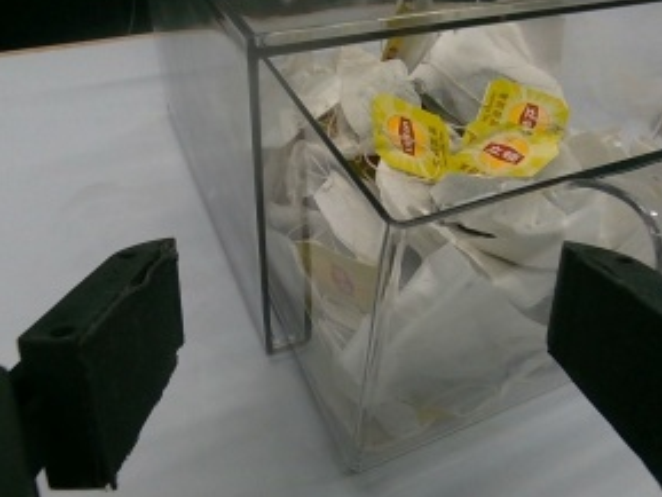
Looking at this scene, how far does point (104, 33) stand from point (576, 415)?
1.638 m

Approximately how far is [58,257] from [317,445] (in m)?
0.136

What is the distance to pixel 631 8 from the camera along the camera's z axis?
0.521 ft

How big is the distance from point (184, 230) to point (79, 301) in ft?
0.503

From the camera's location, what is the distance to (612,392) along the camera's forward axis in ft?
0.266

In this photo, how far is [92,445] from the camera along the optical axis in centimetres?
6.8

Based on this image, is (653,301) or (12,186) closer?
(653,301)

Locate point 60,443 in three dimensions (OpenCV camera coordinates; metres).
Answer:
(-0.037, 0.027, 0.068)

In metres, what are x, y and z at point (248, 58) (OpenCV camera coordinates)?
(-0.015, -0.034, 0.087)

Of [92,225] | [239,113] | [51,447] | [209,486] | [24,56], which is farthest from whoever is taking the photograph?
[24,56]

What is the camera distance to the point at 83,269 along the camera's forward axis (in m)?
0.203

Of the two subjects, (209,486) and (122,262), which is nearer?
(122,262)

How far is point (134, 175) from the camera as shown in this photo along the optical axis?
25.1cm

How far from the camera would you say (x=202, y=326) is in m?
0.187

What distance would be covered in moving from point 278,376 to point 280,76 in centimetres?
11.4

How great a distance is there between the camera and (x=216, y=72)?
0.431 feet

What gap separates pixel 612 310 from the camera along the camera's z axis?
3.14 inches

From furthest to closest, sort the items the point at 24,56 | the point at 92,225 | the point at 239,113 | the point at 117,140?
the point at 24,56, the point at 117,140, the point at 92,225, the point at 239,113

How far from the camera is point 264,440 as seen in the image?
15.7cm

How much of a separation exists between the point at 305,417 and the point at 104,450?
3.99 inches

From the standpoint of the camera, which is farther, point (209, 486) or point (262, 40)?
point (209, 486)

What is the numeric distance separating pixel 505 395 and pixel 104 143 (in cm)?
23.7

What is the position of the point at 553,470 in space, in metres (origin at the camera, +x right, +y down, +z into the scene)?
(0.068, 0.069, 0.156)
